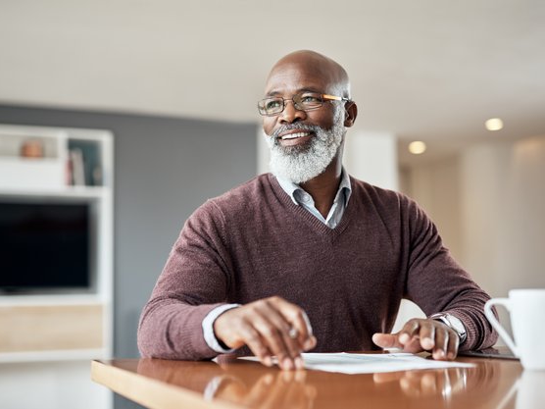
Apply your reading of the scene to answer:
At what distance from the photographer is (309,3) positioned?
369 cm

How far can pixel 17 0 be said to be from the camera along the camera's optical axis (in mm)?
3613

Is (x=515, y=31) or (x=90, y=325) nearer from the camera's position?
(x=515, y=31)

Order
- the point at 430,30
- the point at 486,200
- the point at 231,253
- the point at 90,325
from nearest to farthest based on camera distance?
the point at 231,253 → the point at 430,30 → the point at 90,325 → the point at 486,200

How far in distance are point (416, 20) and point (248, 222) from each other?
2729 mm

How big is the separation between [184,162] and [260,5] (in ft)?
8.54

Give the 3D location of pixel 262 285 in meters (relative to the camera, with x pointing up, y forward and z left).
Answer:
(-0.16, 1.53, 0.02)

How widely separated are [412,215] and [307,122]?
1.04ft

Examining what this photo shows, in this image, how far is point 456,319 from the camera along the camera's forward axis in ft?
4.29

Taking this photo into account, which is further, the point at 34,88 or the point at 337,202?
the point at 34,88

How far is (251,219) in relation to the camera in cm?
156

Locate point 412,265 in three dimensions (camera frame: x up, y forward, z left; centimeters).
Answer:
(-13, 165, -30)

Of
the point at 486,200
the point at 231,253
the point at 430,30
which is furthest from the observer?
the point at 486,200

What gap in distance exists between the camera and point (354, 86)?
17.4ft

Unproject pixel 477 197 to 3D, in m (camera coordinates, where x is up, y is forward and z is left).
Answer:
(0.07, 7.81, -2.12)

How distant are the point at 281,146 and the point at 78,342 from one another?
12.3 ft

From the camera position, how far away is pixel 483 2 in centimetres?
375

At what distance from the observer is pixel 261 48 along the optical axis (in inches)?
174

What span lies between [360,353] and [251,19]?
290 centimetres

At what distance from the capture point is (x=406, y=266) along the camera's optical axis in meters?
1.65

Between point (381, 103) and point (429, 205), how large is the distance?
326 cm

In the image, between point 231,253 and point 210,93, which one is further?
point 210,93

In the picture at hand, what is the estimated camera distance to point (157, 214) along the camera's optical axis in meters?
5.98
